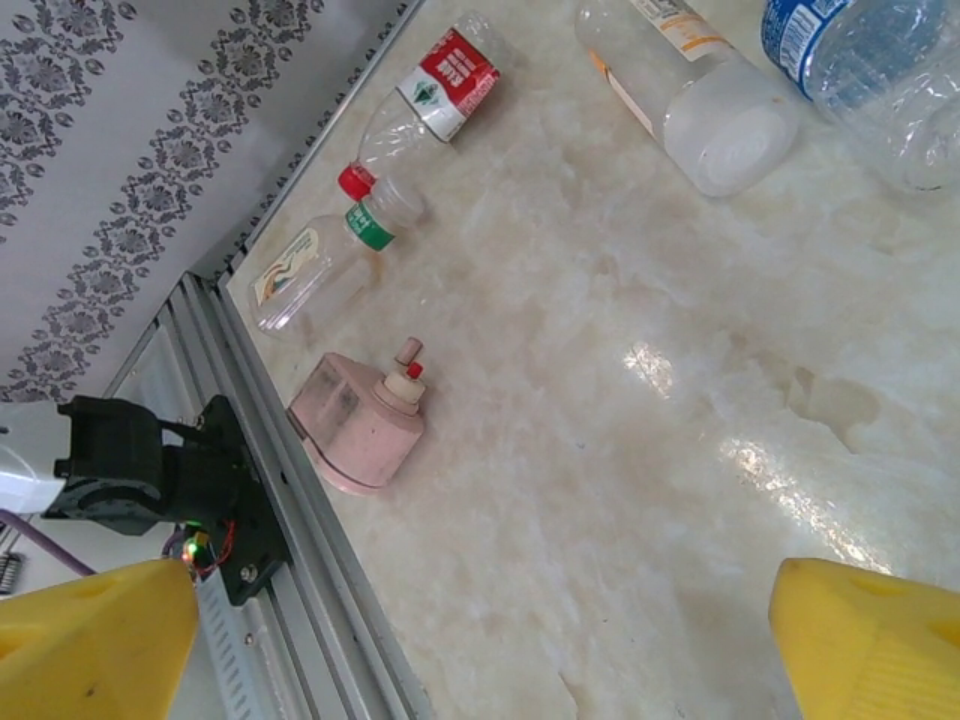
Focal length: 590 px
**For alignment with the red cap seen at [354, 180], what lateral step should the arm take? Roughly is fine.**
Left: 0.10 metres.

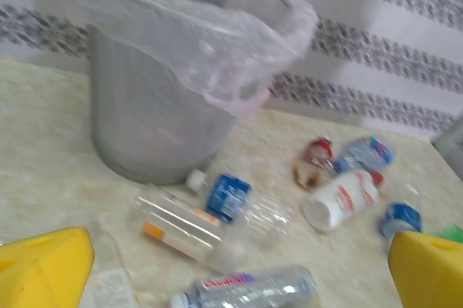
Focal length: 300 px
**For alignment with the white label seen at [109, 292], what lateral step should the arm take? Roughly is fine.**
Left: 0.12 metres.

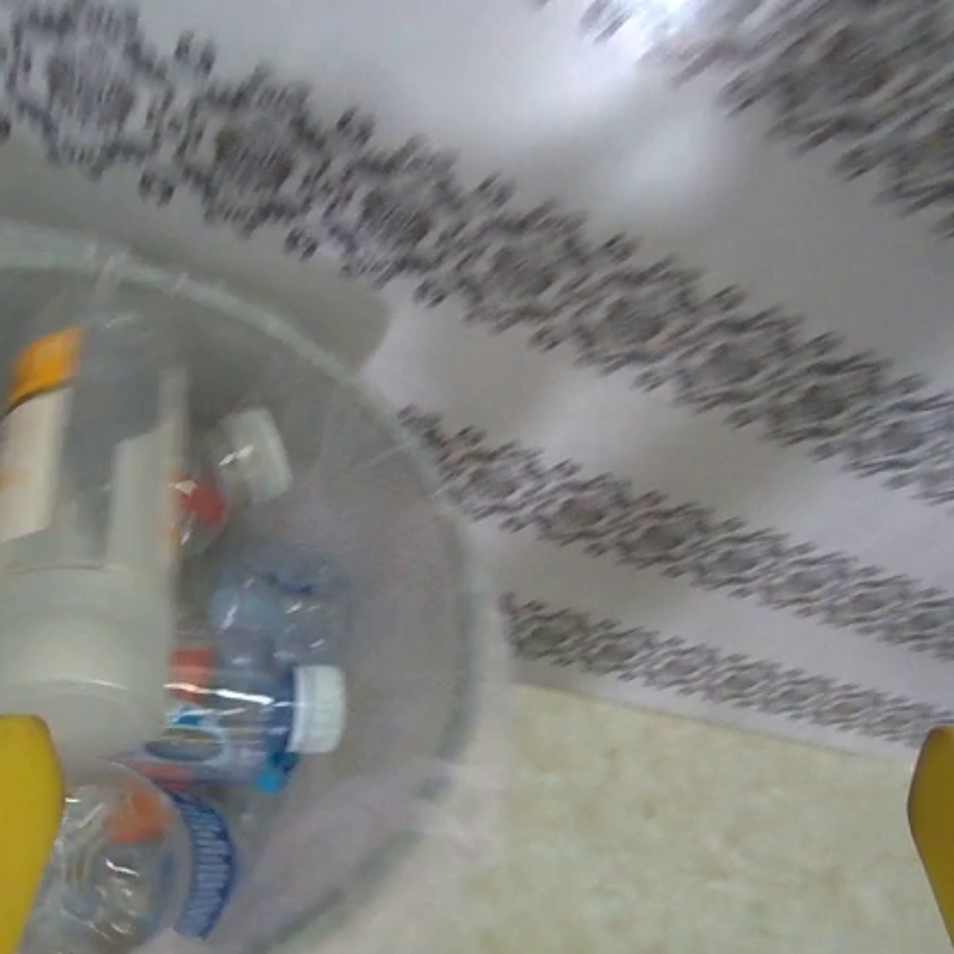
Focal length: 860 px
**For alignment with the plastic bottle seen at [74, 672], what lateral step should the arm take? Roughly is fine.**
Left: 0.11 metres.

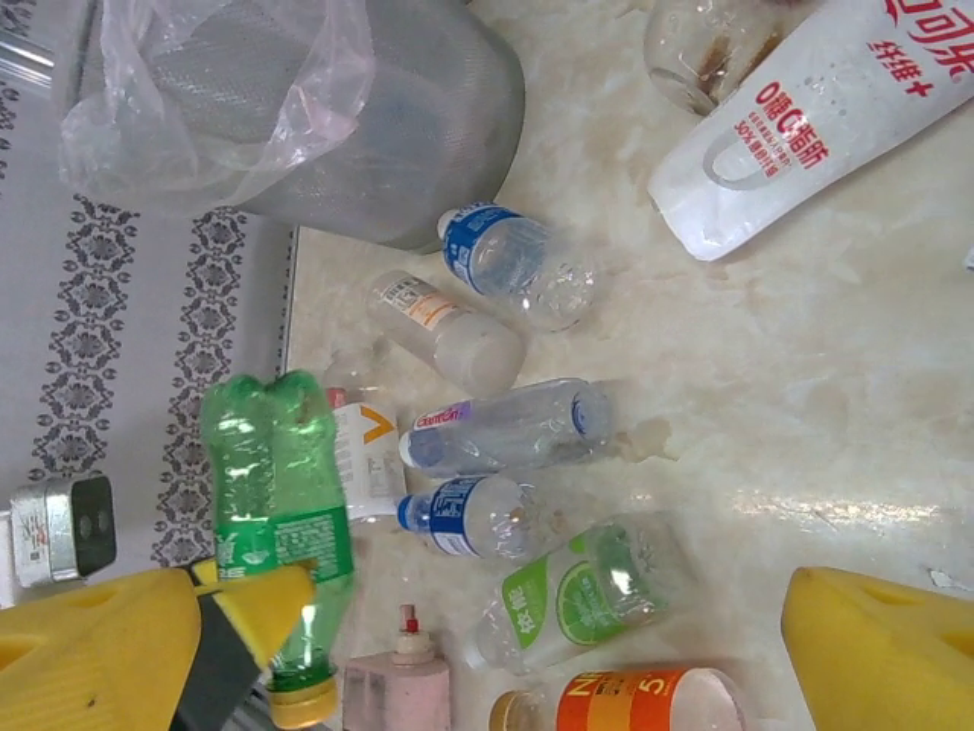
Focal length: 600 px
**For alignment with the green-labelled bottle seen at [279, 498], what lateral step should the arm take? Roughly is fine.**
Left: 0.09 metres.

